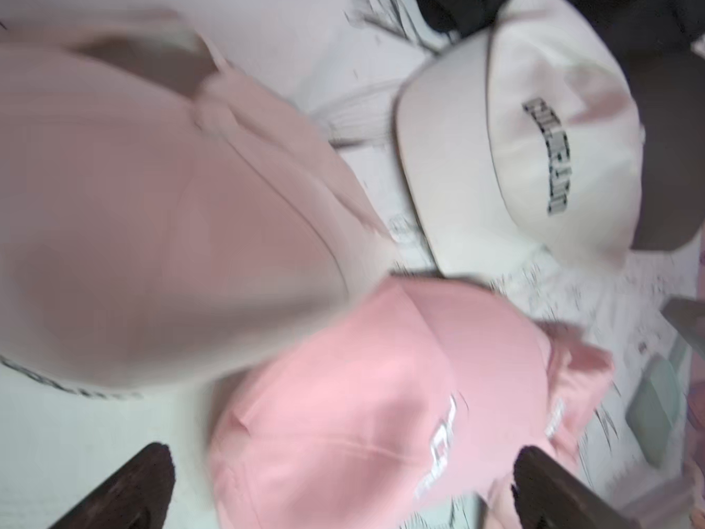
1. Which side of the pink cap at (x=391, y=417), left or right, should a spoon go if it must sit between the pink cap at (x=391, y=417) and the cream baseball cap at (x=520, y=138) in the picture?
right
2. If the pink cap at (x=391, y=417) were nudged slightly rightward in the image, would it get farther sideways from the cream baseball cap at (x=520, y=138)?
no
